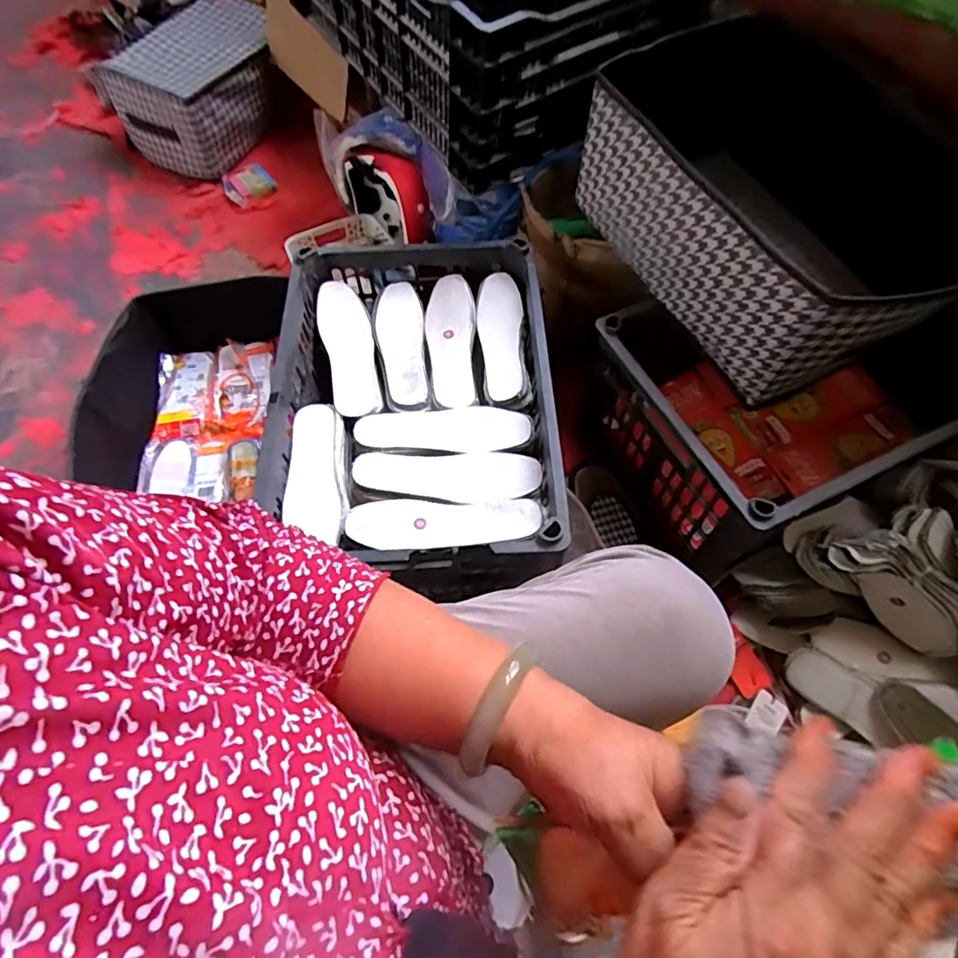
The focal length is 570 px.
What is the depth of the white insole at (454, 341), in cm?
80.4
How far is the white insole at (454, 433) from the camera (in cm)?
73.9
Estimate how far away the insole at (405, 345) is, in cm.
80.6
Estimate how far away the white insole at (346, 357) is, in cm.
80.0
